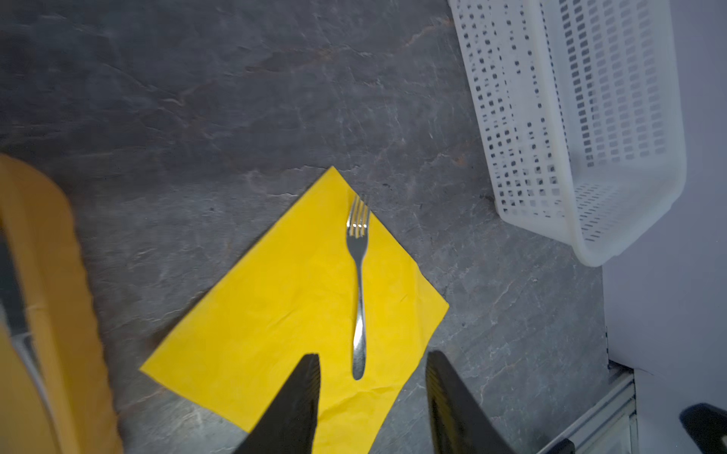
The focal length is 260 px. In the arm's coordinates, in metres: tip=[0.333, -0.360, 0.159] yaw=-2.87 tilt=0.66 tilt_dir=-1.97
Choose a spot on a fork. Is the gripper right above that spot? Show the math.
Fork: pixel (360, 283)
Spot straight below the gripper: (294, 291)
Offset right in the picture ≈ 0.061 m
Offset up in the picture ≈ 0.002 m
Picture right, in the arm's axes = (cos(yaw), sin(yaw)) = (cos(-2.87), sin(-2.87)) = (-0.963, -0.268)
Picture up, in the arm's axes = (-sin(yaw), cos(yaw)) = (0.268, -0.963)
Move = offset right × picture right + offset up × picture up = 0.061 × (-0.963, -0.268) + 0.002 × (0.268, -0.963) = (-0.058, -0.018) m
Target = tip + move = (0.333, -0.360) + (-0.058, -0.018) = (0.275, -0.378) m
Length of the move = √((-0.058)² + (-0.018)²) = 0.061 m
Lined up (within 0.02 m)? 0.061 ≥ 0.02, so no
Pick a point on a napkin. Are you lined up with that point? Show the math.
Napkin: pixel (275, 306)
Spot straight below the gripper: (294, 291)
Offset right in the picture ≈ -0.015 m
Offset up in the picture ≈ -0.010 m
Picture right, in the arm's axes = (cos(yaw), sin(yaw)) = (cos(-2.87), sin(-2.87)) = (-0.963, -0.268)
Picture up, in the arm's axes = (-sin(yaw), cos(yaw)) = (0.268, -0.963)
Move = offset right × picture right + offset up × picture up = -0.015 × (-0.963, -0.268) + (-0.010) × (0.268, -0.963) = (0.012, 0.014) m
Target = tip + move = (0.333, -0.360) + (0.012, 0.014) = (0.345, -0.346) m
Length of the move = √(0.012² + 0.014²) = 0.018 m
Lined up (within 0.02 m)? 0.018 < 0.02, so yes
